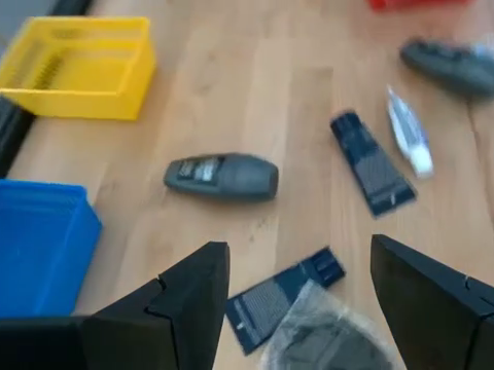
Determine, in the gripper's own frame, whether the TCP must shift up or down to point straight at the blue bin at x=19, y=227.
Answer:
down
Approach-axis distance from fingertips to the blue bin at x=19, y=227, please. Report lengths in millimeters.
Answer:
~192 mm
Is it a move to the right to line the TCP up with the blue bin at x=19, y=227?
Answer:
no
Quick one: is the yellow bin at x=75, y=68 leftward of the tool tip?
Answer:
yes
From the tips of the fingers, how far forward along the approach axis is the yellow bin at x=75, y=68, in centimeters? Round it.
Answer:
~35 cm
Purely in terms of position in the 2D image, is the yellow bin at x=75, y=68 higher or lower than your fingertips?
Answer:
higher
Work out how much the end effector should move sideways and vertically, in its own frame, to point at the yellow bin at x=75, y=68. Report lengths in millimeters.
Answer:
255 mm left and 56 mm up
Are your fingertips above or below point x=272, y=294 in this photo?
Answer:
above
